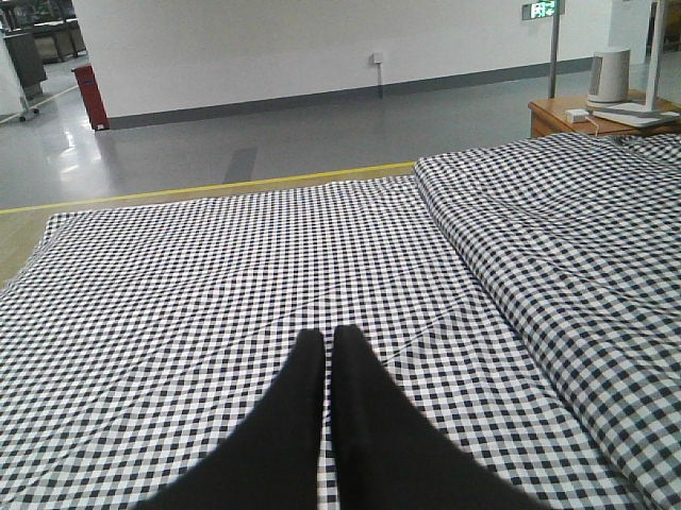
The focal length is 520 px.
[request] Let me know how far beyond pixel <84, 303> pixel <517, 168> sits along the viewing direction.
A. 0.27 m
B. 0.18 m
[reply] B.
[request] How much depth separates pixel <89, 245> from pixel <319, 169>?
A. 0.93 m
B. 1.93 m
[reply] B.
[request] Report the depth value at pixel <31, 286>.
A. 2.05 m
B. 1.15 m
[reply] B.
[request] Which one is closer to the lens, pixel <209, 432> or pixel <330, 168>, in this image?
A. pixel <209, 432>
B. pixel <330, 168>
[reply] A.
